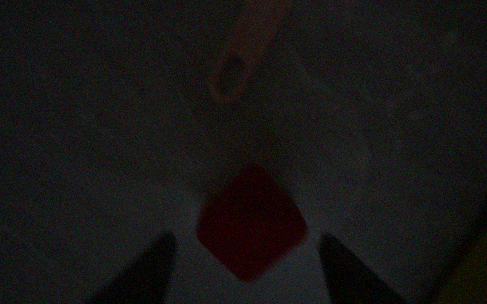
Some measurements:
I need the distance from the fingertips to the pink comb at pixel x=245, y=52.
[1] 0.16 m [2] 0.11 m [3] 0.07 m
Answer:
2
